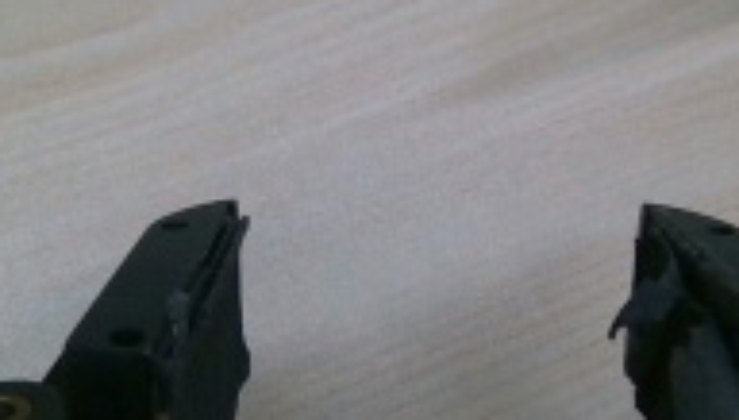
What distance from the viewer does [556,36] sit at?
15.9 cm

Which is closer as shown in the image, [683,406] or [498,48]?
[683,406]

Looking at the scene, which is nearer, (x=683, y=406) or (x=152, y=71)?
(x=683, y=406)

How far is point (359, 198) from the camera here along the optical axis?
5.44 inches

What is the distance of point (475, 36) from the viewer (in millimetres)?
157

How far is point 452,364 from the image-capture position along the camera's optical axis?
5.00 inches

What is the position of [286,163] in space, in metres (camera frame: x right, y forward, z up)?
(-0.014, 0.139, 0.008)

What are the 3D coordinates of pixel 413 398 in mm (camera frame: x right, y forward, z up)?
(7, 124, -28)

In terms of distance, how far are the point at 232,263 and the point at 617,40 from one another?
0.324 ft

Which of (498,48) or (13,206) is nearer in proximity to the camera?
(13,206)

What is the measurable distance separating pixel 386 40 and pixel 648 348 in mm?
82

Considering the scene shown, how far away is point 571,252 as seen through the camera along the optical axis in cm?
13.8

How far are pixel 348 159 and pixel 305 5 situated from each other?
3.3 cm

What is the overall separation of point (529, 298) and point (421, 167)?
0.028 m

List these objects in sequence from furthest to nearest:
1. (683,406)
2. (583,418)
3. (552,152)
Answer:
(552,152)
(583,418)
(683,406)

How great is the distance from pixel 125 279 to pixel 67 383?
0.046 ft

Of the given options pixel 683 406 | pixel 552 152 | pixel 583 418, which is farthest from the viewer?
pixel 552 152

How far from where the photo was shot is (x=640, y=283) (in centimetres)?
10.3

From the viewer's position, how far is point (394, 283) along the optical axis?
132 millimetres

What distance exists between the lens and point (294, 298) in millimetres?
129

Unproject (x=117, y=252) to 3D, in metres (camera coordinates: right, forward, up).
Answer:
(-0.039, 0.129, -0.007)

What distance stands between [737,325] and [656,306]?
0.49 inches

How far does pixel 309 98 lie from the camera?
0.479 feet
